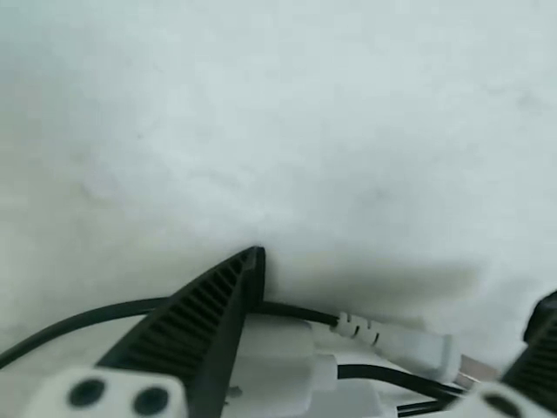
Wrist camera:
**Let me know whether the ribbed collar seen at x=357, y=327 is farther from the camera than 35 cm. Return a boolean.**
false

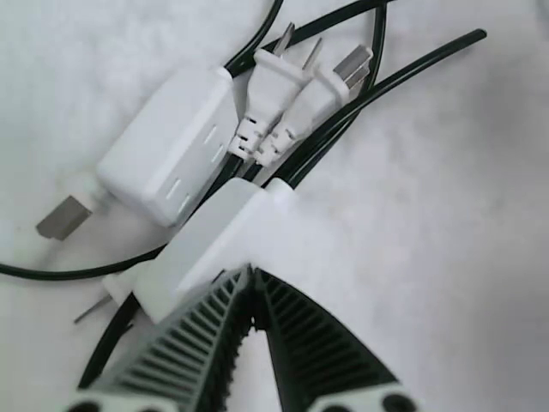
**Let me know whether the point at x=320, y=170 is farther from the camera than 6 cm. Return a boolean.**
true

